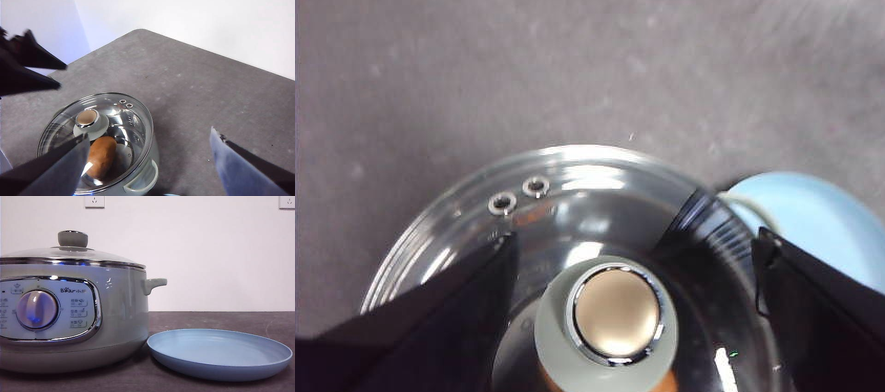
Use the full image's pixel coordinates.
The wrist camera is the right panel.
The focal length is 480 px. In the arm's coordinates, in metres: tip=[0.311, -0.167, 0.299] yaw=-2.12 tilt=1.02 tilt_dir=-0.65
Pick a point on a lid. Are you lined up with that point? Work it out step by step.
Lid: at (577, 200)
Going straight down, the gripper lands at: (604, 340)
Gap right in the image ≈ -0.016 m
Gap up in the image ≈ 0.109 m
Image right, in the arm's axes = (cos(yaw), sin(yaw)) = (cos(-2.12), sin(-2.12)) = (-0.522, -0.853)
Image up, in the arm's axes = (-sin(yaw), cos(yaw)) = (0.853, -0.522)
Move = gap right × image right + gap up × image up = -0.016 × (-0.522, -0.853) + 0.109 × (0.853, -0.522) = (0.101, -0.043) m
New position = tip + move = (0.311, -0.167) + (0.101, -0.043) = (0.412, -0.210) m
Length of the move = √(0.101² + (-0.043)²) = 0.110 m
Lined up (within 0.02 m)? 0.110 ≥ 0.02, so no
